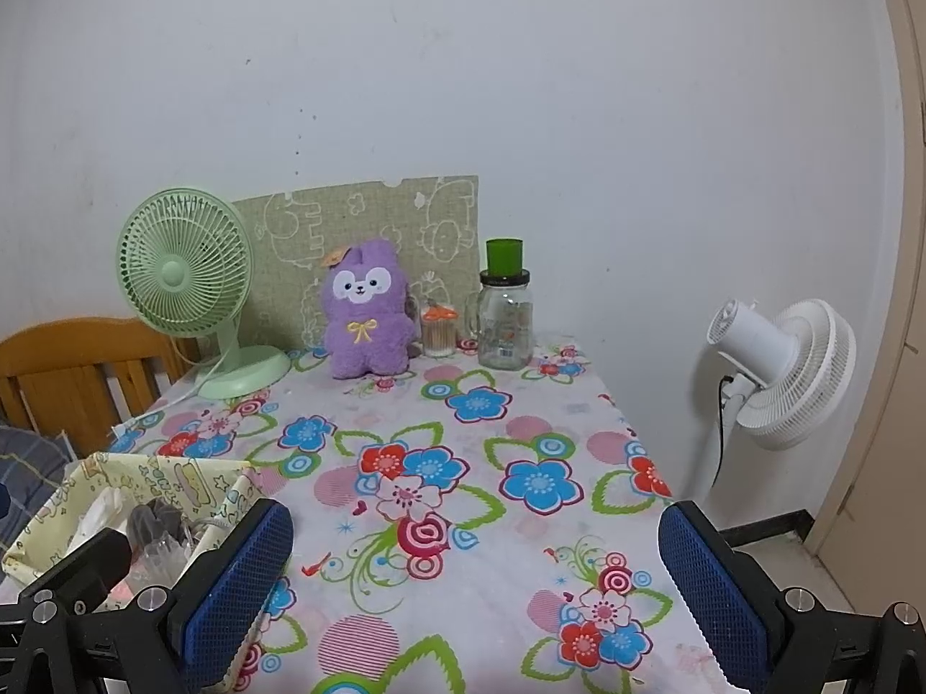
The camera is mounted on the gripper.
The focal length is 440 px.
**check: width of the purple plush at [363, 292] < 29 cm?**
Yes

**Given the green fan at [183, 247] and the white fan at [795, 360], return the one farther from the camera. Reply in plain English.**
From the camera's viewpoint, the farther of the green fan at [183, 247] and the white fan at [795, 360] is the white fan.

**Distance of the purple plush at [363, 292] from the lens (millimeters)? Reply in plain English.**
In this image, the depth of the purple plush at [363, 292] is roughly 639 mm.

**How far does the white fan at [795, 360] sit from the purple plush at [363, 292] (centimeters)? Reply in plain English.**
Going straight from the purple plush at [363, 292] to the white fan at [795, 360] covers 71.3 cm.

